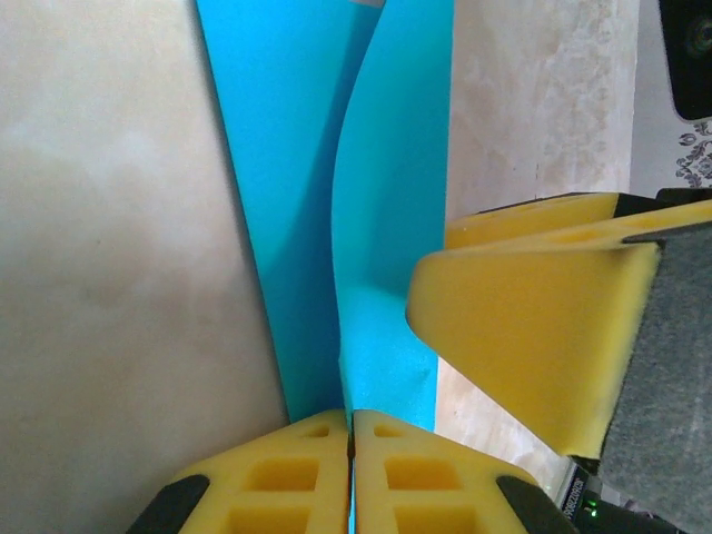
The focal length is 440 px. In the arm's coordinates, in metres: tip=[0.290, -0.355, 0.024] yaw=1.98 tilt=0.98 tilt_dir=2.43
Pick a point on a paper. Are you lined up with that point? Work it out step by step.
Paper: pixel (389, 223)
Spot straight below the gripper: (352, 430)
Offset right in the picture ≈ 0.009 m
Offset up in the picture ≈ 0.044 m
Picture right, in the arm's axes = (cos(yaw), sin(yaw)) = (cos(1.98), sin(1.98)) = (-0.398, 0.917)
Picture up, in the arm's axes = (-sin(yaw), cos(yaw)) = (-0.917, -0.398)
Move = offset right × picture right + offset up × picture up = 0.009 × (-0.398, 0.917) + 0.044 × (-0.917, -0.398) = (-0.044, -0.009) m
Target = tip + move = (0.290, -0.355) + (-0.044, -0.009) = (0.246, -0.364) m
Distance to move = √((-0.044)² + (-0.009)²) = 0.045 m
Lined up (within 0.02 m)? 0.045 ≥ 0.02, so no
